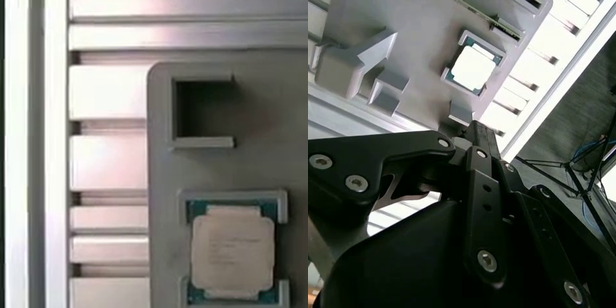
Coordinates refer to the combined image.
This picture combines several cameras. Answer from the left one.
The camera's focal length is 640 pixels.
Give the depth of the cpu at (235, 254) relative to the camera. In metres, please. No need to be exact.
about 0.33 m
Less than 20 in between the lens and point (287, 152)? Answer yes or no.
yes
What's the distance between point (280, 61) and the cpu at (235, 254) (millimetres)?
about 107 mm
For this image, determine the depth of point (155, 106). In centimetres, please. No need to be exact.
about 35 cm
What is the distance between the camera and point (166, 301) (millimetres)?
about 352 mm
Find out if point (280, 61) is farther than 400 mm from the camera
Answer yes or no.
no
